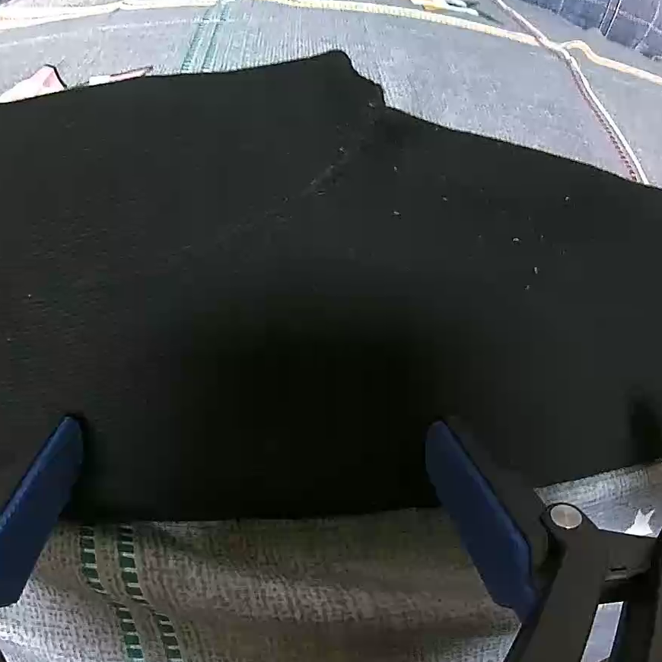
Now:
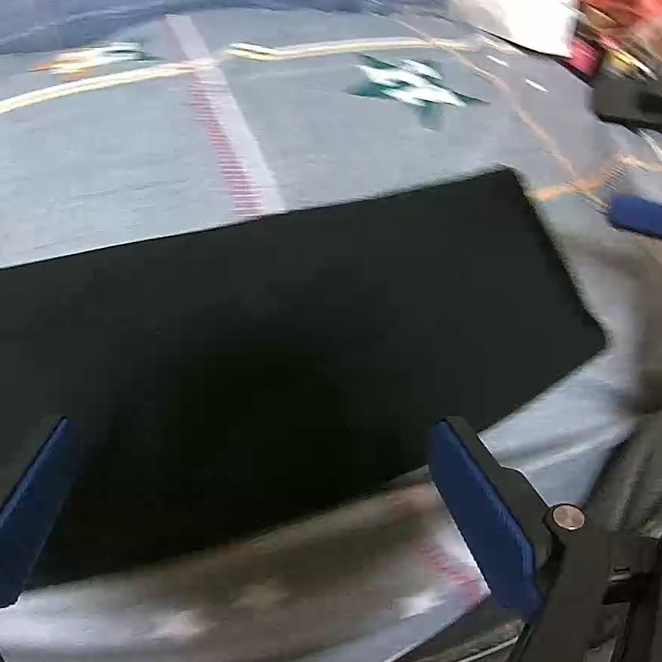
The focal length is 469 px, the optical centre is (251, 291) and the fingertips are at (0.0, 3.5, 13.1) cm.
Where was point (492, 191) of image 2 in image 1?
out of view
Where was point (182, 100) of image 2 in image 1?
[550, 67]
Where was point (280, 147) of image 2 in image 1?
[636, 139]
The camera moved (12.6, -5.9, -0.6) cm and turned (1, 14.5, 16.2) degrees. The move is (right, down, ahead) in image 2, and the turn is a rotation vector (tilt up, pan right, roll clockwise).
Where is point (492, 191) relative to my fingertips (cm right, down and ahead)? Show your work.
Same point in image 1: out of view, so can't triangulate
Depth by eye ≈ 21.3 cm
Right of the camera ≈ 12.3 cm
Down from the camera ≈ -5.1 cm
Offset = (right, down, depth) - fingertips = (12.3, -5.1, 21.3) - (0.0, 3.5, 13.1) = (12.3, -8.6, 8.2) cm
Would closing now pinch that exact spot? no
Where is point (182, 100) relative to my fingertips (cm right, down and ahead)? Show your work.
Same point in image 1: (550, 67)
Lens distortion: too large to triangulate
Depth by eye ≈ 27.7 cm
Right of the camera ≈ -4.4 cm
Down from the camera ≈ -12.1 cm
Offset = (right, down, depth) - fingertips = (-4.4, -12.1, 27.7) - (0.0, 3.5, 13.1) = (-4.4, -15.6, 14.6) cm
Would closing now pinch that exact spot? no
